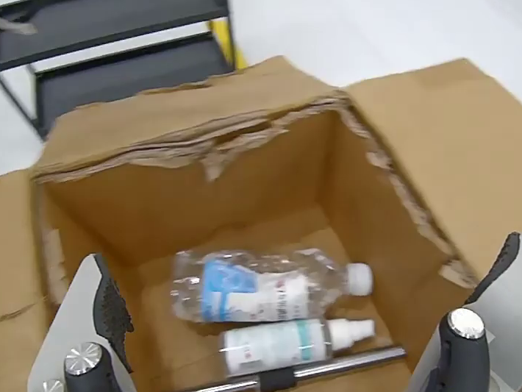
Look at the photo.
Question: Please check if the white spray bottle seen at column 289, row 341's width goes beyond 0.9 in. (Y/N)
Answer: Y

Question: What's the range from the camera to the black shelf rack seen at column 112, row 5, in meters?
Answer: Roughly 1.216 m from the viewpoint.

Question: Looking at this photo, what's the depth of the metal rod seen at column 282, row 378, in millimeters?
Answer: The depth is 300 mm.

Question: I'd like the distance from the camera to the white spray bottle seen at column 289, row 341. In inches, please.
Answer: The white spray bottle seen at column 289, row 341 sits about 11.8 in away.

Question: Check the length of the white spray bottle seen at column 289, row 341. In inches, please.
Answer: It measures roughly 5.3 in.

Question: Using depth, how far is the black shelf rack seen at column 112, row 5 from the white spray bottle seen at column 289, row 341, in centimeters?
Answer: Looks like 141.9 cm.

